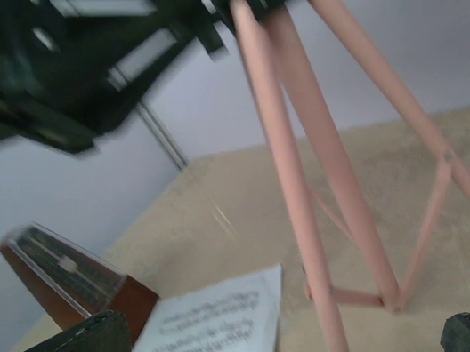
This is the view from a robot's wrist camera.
For the jaws to reach the pink pole at (254, 44), they need to travel 16 mm left, 71 mm up and 111 mm forward.
Compared with the jaws, the brown metronome is off to the left.
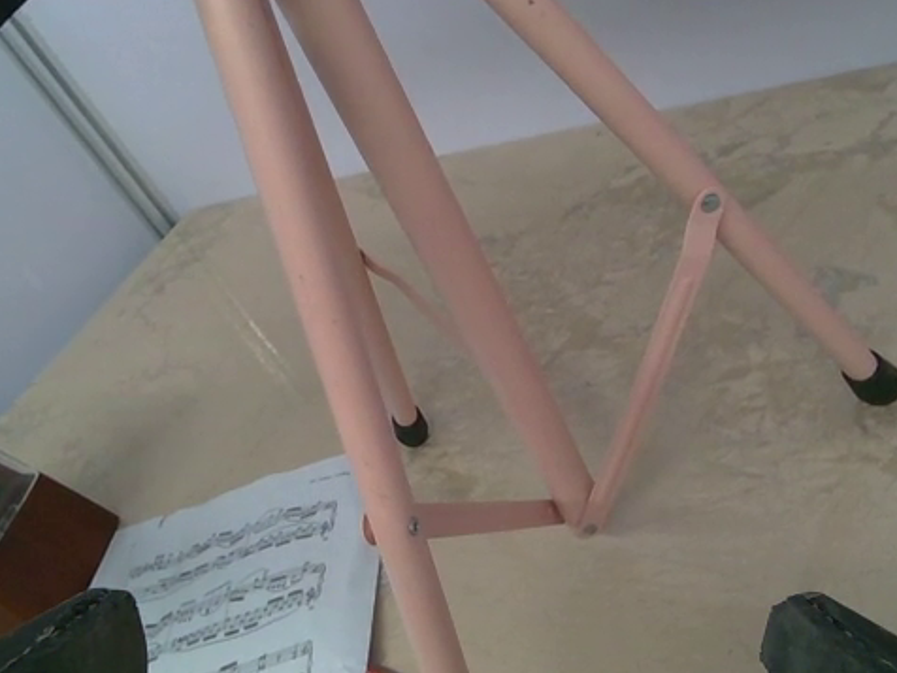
For the jaws to reach the pink pole at (304, 208), they need to travel 35 mm left, 33 mm up and 95 mm forward.
Compared with the jaws, the paper at (253, 581) is off to the left.
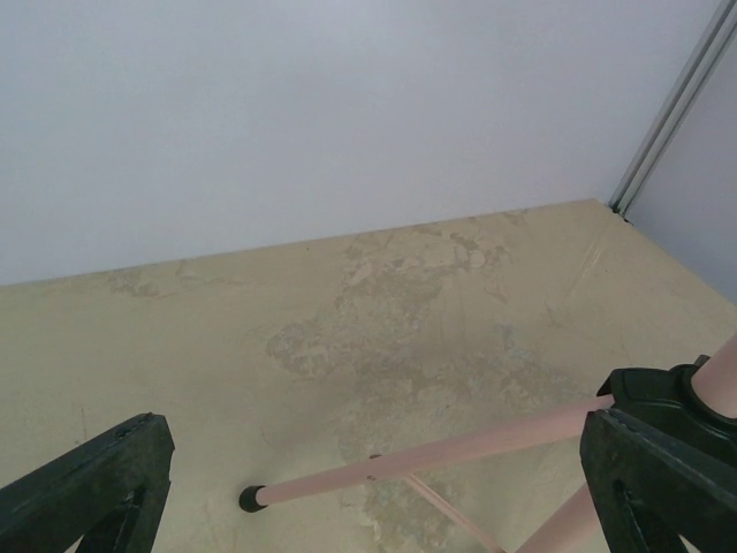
Compared with the jaws, the pink leg at (561, 423) is off to the right.
